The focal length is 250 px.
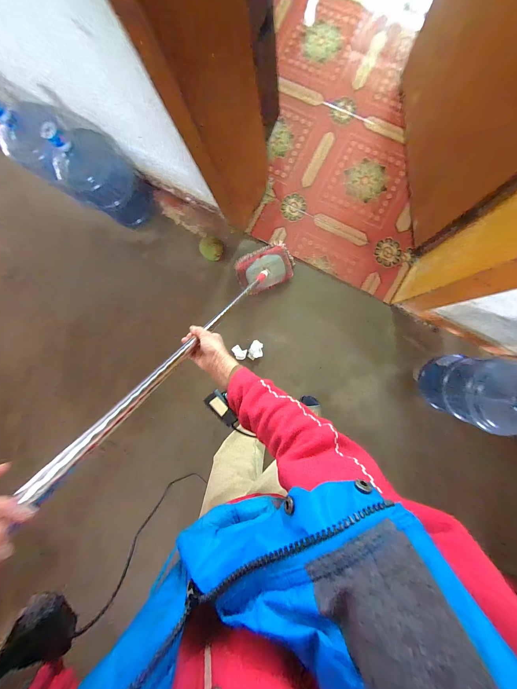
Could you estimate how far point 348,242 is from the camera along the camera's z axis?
1.257 m

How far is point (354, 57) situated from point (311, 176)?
0.635 m

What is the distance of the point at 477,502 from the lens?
4.025 ft

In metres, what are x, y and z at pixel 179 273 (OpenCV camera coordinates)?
(-0.469, -0.420, 1.504)

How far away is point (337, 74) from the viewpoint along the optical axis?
128.1 cm

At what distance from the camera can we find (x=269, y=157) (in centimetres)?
130.5

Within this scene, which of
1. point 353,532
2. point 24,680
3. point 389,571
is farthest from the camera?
point 24,680

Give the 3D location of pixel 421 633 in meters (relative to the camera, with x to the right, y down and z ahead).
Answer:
(0.069, 0.123, 0.107)

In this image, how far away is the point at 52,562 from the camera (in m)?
1.206

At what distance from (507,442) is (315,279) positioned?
3.707 feet

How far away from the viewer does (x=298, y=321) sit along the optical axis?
4.330ft

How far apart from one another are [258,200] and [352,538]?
1.407 meters

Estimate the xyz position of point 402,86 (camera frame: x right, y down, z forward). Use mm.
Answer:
(685, -1233, 1206)

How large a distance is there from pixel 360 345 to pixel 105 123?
150.6cm

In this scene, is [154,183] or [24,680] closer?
[24,680]

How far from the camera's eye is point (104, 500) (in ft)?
4.300

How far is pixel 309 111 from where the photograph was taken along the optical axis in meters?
1.296

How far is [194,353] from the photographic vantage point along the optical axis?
21.69 inches

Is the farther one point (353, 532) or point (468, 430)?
point (468, 430)

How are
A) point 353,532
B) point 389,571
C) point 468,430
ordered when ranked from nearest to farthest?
1. point 389,571
2. point 353,532
3. point 468,430

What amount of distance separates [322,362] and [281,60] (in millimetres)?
1613

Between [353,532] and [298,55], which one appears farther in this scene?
[298,55]

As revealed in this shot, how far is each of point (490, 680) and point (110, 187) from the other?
1584 millimetres
